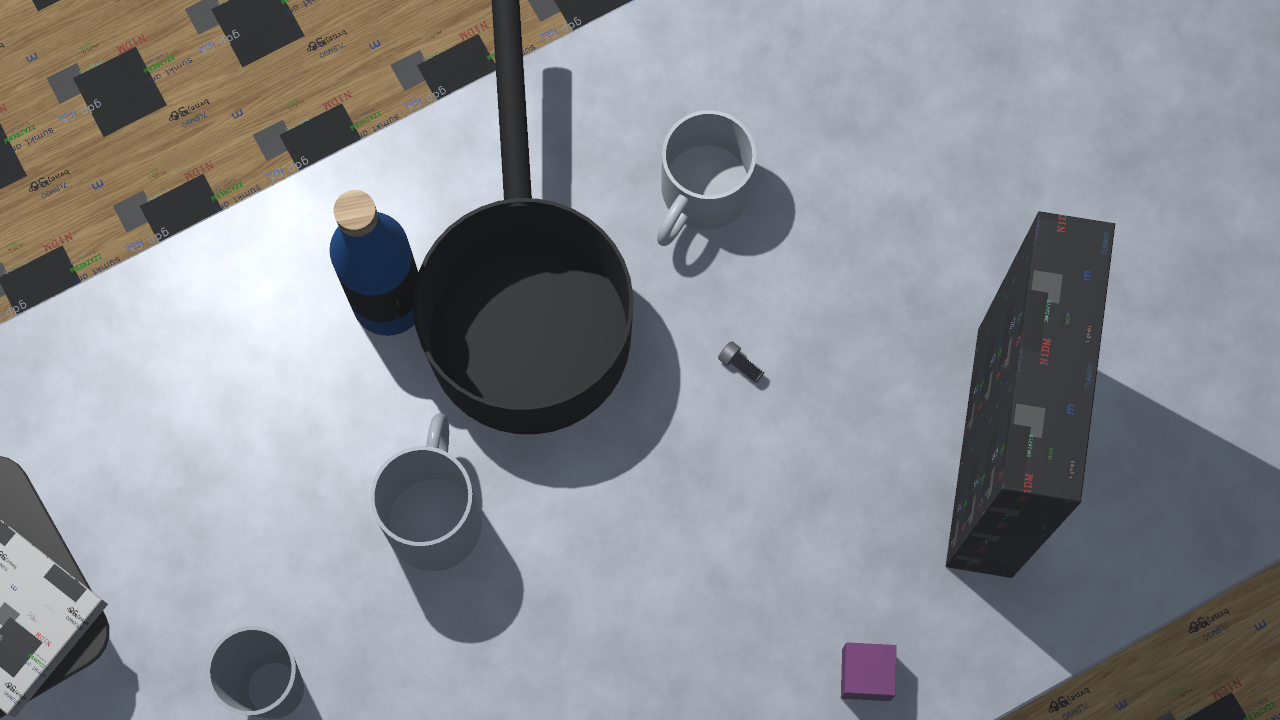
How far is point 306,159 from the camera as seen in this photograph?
2.588m

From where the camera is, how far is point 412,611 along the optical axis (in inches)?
72.41

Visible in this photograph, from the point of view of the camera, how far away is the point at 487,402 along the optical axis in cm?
178.4

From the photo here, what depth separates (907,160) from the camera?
1.934 metres

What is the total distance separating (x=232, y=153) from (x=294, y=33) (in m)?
0.156

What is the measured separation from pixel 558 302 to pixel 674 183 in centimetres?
14.1

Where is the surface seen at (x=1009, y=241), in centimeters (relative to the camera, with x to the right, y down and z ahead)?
(30.2, -9.7, 191.6)

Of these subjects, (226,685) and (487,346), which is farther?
(487,346)

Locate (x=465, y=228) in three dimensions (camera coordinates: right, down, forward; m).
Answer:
(-0.137, -0.103, 1.840)

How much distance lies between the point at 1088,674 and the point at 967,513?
0.760m

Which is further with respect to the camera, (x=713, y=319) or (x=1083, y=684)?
(x=1083, y=684)

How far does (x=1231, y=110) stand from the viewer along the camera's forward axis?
194.5cm

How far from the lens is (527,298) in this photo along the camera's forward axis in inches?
74.82

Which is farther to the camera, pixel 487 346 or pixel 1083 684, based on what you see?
pixel 1083 684

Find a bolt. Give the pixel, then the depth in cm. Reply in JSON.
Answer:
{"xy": [739, 361], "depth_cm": 187.7}

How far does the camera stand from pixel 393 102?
2.605m

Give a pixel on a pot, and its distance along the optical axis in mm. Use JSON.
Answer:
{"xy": [523, 289], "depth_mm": 1902}

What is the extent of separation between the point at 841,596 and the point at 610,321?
0.288m

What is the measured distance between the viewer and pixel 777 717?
5.963 feet
